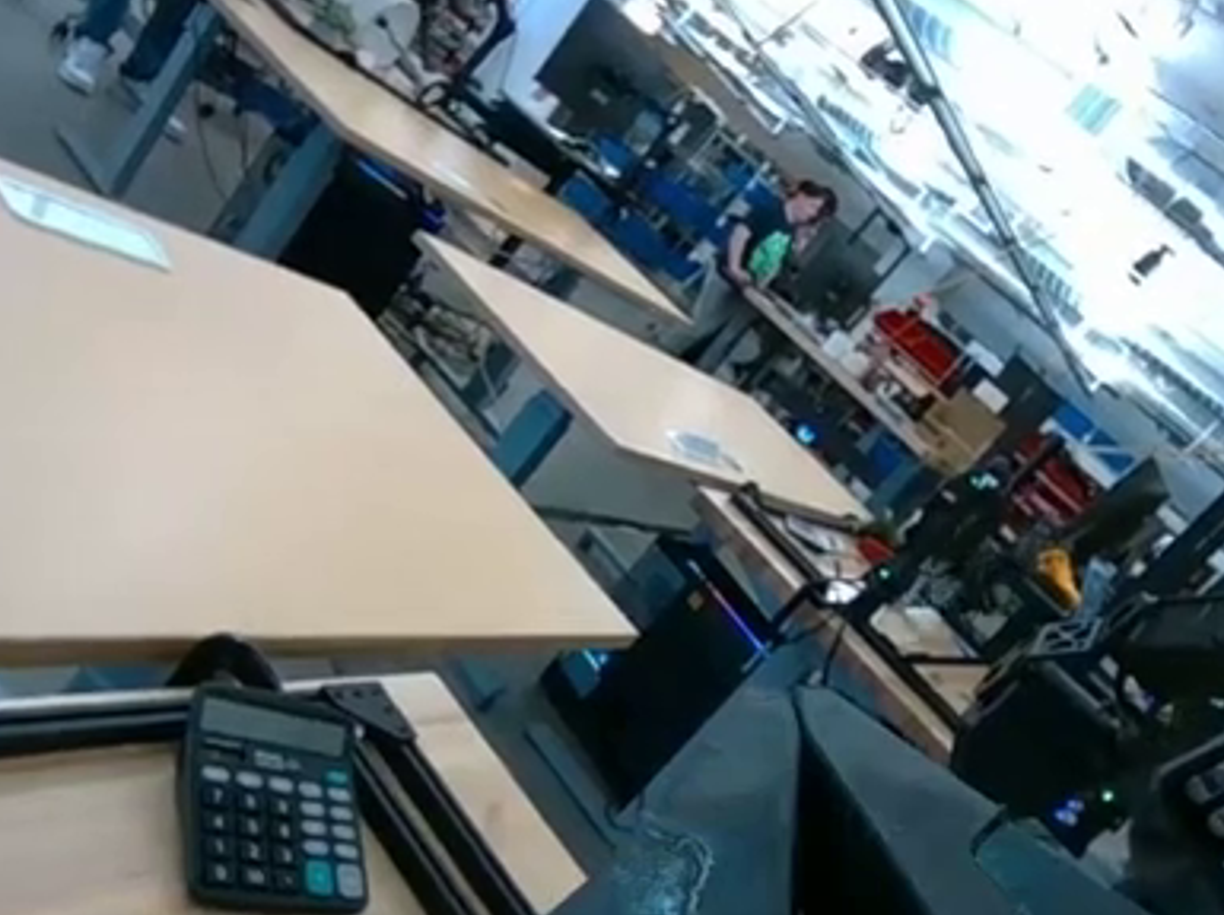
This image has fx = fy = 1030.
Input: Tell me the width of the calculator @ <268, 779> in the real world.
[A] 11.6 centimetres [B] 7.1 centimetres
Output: A
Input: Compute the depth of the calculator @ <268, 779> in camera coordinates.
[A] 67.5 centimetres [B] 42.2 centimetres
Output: A
